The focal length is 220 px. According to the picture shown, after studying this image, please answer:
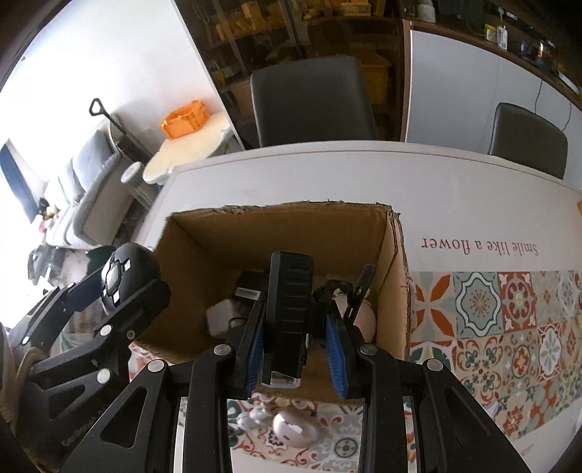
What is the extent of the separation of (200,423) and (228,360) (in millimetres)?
32

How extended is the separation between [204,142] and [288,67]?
0.704 metres

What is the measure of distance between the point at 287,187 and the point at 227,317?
0.261 metres

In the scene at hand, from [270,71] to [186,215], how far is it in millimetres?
646

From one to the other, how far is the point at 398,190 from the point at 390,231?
0.232 meters

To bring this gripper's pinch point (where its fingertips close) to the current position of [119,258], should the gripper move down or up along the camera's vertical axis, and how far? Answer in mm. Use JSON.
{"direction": "up", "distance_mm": 31}

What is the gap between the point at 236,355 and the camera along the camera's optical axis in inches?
3.04

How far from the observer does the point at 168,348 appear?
0.202 m

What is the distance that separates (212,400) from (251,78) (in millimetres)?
823

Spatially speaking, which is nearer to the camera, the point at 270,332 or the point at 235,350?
the point at 235,350

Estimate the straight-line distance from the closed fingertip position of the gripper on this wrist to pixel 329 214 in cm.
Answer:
9.2

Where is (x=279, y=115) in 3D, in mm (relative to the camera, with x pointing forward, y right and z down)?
(662, -51, -460)

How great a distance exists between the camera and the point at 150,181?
1.072 m

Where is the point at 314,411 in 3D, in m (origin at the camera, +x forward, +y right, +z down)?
(0.231, 0.025, 0.205)

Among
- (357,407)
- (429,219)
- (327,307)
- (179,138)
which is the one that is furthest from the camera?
(179,138)

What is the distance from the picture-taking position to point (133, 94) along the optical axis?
104.4 centimetres

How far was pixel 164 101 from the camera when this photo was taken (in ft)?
3.751

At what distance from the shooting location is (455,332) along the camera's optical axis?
23.2 cm

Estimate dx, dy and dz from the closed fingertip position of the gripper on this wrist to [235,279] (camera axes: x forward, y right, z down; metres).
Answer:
(0.200, -0.091, 0.008)

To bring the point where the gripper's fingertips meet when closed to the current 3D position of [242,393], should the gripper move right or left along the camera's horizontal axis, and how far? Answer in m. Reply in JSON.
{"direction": "left", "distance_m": 0.019}

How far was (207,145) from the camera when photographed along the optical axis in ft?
3.412

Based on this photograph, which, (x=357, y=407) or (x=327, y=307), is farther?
(x=357, y=407)

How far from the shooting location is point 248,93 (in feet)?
3.000

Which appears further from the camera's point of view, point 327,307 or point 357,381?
point 327,307

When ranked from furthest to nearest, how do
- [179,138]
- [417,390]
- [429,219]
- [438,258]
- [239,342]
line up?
1. [179,138]
2. [429,219]
3. [438,258]
4. [239,342]
5. [417,390]

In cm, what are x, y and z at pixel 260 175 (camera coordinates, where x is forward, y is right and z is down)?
(44.5, -7.0, -15.5)

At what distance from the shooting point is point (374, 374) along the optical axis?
0.063 meters
